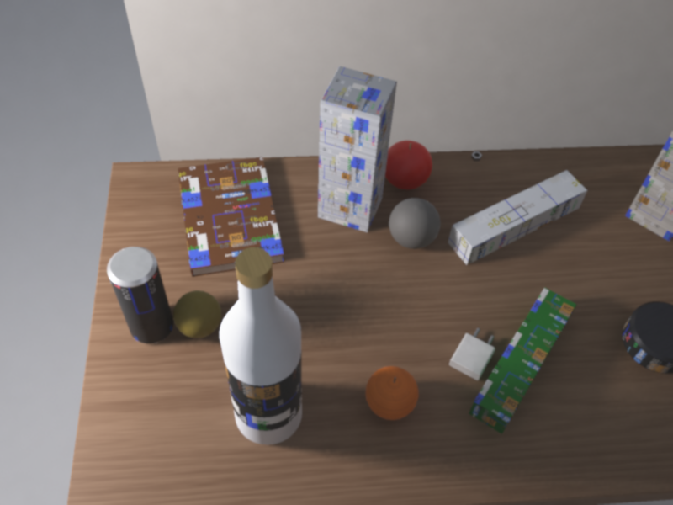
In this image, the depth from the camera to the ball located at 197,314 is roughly 2.8 feet.
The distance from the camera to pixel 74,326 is 5.9 feet.
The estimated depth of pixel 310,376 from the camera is 2.9 feet.
